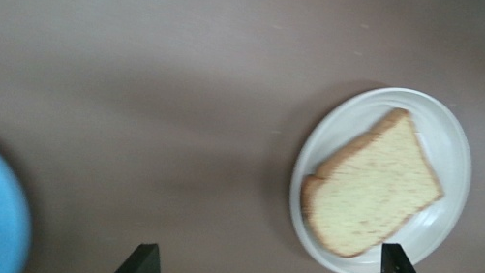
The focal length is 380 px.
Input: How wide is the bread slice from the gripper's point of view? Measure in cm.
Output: 13.7 cm
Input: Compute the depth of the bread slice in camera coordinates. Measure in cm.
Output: 37.1 cm
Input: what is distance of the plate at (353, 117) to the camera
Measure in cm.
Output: 36.8 cm
